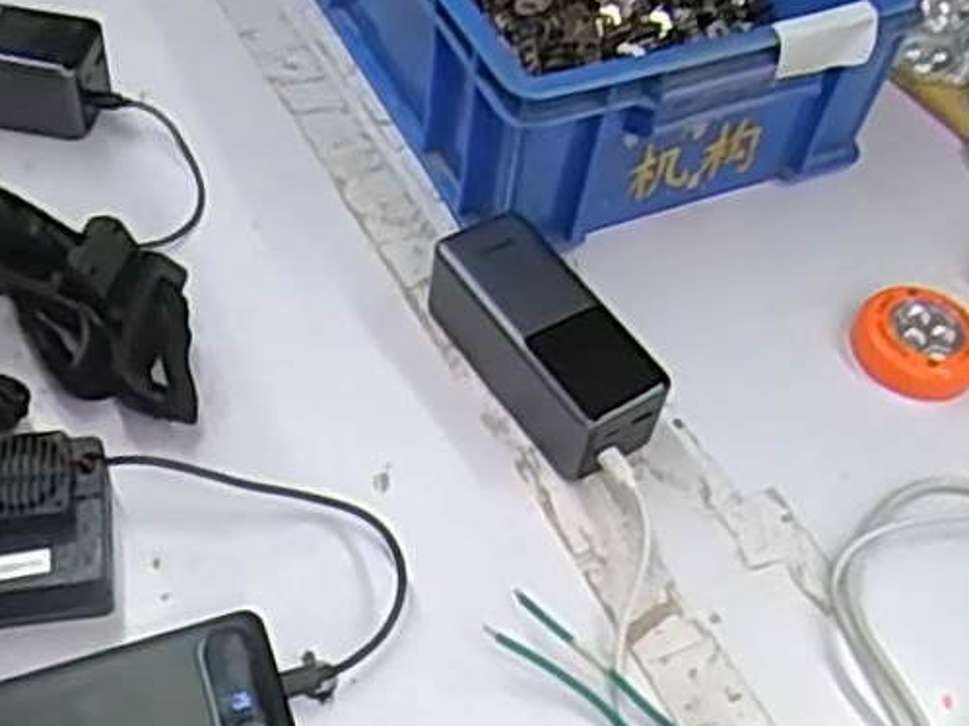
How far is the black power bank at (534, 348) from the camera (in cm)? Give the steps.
Edges: (452, 232), (637, 451)
True size ≈ 14.0 cm
Size in the image = √((637 − 452)² + (451 − 232)²) = 287 px
Focal length ≈ 1190 px
Distance from the camera = focal length × true size ÷ size in the image = 1190 × 14.0 ÷ 287 = 58.0 cm
